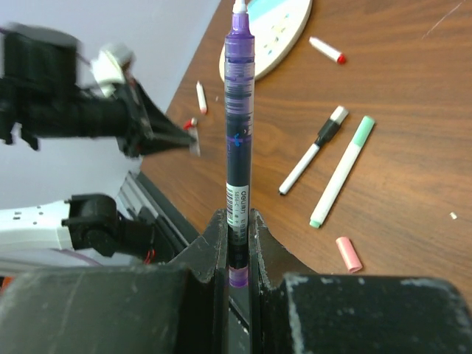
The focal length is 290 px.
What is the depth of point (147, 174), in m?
0.695
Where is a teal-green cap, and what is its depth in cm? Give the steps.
Position in the image: (366, 125)
Opposite edges: (356, 144), (370, 117)
Size in pixels = sqrt((370 - 356)^2 + (144 - 117)^2) = 30 px
Real size: about 3.1 cm
Distance = focal length * real size / size in pixels = 290 * 3.1 / 30 = 30.0 cm
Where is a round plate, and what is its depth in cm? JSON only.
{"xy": [277, 21], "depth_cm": 47.3}
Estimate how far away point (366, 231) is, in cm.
26.1
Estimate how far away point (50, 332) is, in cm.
3.0
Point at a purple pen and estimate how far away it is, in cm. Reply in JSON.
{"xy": [240, 40], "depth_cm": 8.7}
